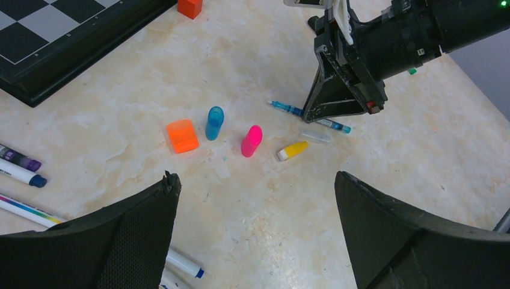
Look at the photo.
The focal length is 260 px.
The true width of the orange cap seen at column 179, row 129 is twenty-six millimetres.
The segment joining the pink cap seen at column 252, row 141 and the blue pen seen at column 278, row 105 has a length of eighty-five millimetres.
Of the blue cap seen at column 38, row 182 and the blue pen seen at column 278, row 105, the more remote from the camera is the blue pen.
